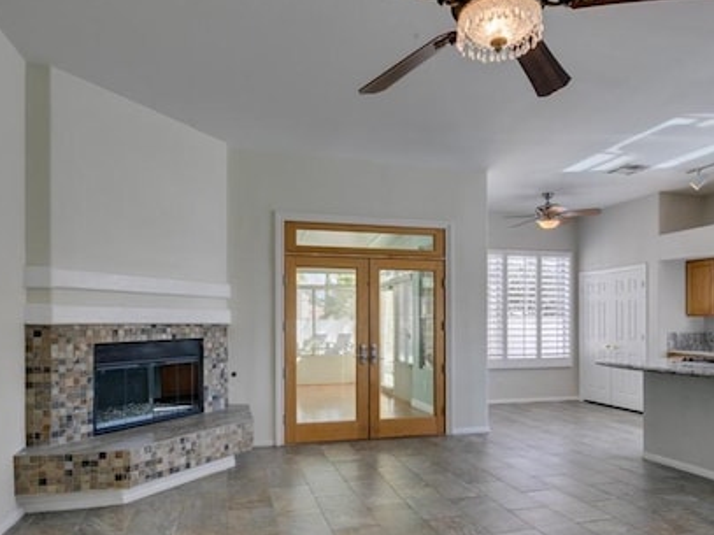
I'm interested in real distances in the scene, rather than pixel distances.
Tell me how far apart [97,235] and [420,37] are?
9.26ft

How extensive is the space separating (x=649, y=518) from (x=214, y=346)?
13.1ft

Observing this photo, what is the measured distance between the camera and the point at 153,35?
3565 millimetres

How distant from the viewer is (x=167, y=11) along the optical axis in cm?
329

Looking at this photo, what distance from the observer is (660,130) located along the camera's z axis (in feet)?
16.8

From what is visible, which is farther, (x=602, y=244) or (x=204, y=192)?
(x=602, y=244)

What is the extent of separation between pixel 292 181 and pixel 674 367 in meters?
4.21

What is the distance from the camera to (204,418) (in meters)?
4.85

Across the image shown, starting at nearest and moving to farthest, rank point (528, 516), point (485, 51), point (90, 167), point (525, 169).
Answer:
point (485, 51) < point (528, 516) < point (90, 167) < point (525, 169)

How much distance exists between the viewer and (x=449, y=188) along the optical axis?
20.9ft

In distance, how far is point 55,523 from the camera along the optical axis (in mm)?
3460

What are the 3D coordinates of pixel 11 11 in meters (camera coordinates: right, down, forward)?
(-2.05, -1.51, 3.33)

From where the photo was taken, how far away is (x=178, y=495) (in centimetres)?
400

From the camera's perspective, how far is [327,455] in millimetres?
5218

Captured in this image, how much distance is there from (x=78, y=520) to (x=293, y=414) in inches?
96.9

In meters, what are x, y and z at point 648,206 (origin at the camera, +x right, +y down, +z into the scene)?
(4.24, -0.87, 7.73)

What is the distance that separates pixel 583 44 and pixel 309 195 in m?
3.16

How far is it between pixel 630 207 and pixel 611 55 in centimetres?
498

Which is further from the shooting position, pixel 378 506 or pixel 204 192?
pixel 204 192

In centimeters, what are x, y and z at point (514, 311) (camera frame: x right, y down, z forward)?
(261, 74, 867)

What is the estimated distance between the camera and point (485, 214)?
648 cm

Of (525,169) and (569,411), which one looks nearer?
(525,169)

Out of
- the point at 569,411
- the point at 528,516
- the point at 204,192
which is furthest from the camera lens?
the point at 569,411
